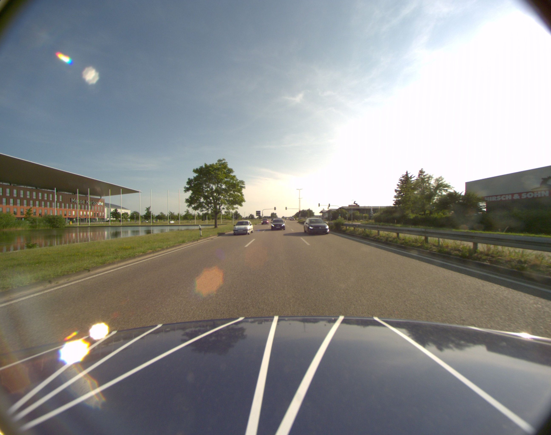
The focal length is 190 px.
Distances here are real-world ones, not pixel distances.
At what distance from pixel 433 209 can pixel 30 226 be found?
3816 inches

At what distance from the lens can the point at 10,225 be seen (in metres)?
44.9

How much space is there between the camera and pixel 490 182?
3538 centimetres

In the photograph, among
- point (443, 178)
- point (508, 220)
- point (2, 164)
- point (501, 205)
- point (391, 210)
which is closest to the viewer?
point (508, 220)

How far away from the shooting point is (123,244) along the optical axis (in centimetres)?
1517

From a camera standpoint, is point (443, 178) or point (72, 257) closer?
point (72, 257)

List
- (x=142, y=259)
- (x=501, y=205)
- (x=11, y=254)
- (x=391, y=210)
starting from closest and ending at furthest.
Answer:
(x=142, y=259), (x=11, y=254), (x=501, y=205), (x=391, y=210)

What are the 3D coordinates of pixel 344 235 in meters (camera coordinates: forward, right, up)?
(16.31, 5.72, -1.31)

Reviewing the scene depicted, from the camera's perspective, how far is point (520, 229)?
2347 cm

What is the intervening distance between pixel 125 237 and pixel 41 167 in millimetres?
89400

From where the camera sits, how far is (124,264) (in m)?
7.33

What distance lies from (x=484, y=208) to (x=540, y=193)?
712 centimetres

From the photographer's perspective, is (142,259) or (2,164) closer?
(142,259)

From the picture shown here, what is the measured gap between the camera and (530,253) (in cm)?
467

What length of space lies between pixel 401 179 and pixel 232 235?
195ft

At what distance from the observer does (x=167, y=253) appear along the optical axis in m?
10.1

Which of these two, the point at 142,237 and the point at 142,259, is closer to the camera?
the point at 142,259

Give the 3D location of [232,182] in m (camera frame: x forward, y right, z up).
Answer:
(34.53, -7.90, 6.64)

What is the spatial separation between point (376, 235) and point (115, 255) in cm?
1602

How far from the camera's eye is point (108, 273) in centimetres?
653

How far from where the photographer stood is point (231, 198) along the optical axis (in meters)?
35.3

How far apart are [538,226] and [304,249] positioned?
99.2 ft

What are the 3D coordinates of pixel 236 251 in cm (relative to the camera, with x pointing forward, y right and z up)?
(1017, -212, -165)
